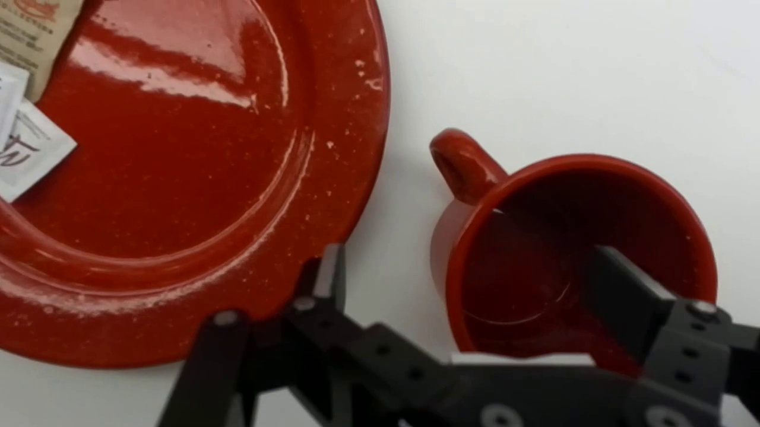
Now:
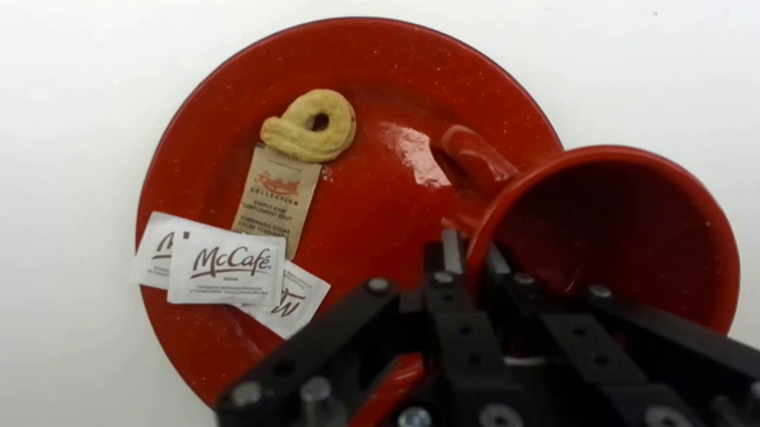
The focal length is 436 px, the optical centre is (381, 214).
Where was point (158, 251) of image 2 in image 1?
out of view
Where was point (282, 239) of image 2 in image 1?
[25, 73]
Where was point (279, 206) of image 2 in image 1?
[30, 32]
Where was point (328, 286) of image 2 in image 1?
[73, 143]
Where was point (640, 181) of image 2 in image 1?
moved
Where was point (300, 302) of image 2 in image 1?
[31, 155]
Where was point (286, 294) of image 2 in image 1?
[15, 141]
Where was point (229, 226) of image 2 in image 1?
out of view
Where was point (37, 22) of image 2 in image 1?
out of view
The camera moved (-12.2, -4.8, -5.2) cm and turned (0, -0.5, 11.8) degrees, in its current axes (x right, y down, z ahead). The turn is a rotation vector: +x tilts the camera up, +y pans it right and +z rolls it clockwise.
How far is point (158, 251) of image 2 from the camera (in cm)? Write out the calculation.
Same point in image 1: out of view, so can't triangulate
Depth by eye: about 24.8 cm
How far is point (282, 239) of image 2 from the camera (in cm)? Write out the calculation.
Same point in image 1: (25, 73)
Lens distortion: small
Corrected for the turn = (25, 73) rotated by (0, 0.5, -11.8) degrees = (10, 149)
Shift in x = 10 - 282 = -272 px
Pixels from centre = 10 - 381 = -371 px
Depth = (focal length * move right - pixels from centre * move ahead) / shift = (436 * (-12.2) - (-371) * (-5.2)) / (-272) = (-5319.2 - 1929.2) / (-272) = -7248.4 / (-272) = 26.6 cm
